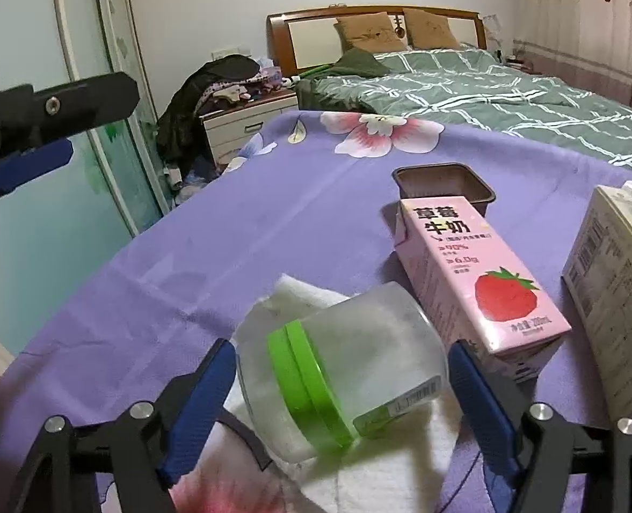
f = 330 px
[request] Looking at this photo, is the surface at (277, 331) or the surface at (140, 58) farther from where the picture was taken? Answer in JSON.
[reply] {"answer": "surface at (140, 58)"}
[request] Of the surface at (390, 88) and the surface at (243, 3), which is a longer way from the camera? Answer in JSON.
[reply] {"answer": "surface at (243, 3)"}
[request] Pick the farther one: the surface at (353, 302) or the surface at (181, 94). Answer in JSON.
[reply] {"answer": "surface at (181, 94)"}
